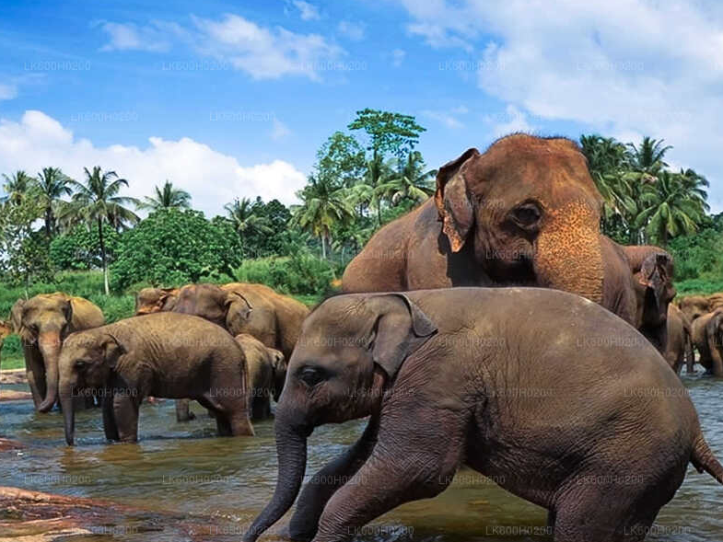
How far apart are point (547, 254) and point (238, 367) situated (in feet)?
27.0

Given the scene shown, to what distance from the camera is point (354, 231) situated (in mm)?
69800

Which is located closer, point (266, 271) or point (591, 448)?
point (591, 448)

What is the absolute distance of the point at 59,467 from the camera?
11751mm

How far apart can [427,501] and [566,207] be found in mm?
2635

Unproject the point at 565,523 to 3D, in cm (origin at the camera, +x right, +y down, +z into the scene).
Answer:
(118, 145, 629)

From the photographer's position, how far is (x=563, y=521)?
20.7 ft

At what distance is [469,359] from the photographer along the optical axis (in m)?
6.38

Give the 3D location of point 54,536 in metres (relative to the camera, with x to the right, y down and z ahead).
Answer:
(-2.07, 1.79, 7.28)

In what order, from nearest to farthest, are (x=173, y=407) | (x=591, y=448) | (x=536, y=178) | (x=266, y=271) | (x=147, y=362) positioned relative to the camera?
(x=591, y=448) < (x=536, y=178) < (x=147, y=362) < (x=173, y=407) < (x=266, y=271)

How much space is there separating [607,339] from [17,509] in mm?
4890

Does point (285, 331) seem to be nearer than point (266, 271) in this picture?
Yes

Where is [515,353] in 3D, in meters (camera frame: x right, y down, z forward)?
(0.90, 0.49, 6.40)

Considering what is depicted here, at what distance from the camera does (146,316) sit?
15004 mm

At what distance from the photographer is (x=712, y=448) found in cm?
1160

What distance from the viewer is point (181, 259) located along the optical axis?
54.6m

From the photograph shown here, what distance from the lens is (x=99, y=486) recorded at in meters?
10.2

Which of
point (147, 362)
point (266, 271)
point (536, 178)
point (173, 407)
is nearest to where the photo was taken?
point (536, 178)

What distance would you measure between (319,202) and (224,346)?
54276mm

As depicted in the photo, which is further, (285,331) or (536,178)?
(285,331)

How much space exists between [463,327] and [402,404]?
600 millimetres

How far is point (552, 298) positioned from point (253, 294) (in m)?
16.4

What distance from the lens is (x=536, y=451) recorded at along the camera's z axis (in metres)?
6.35
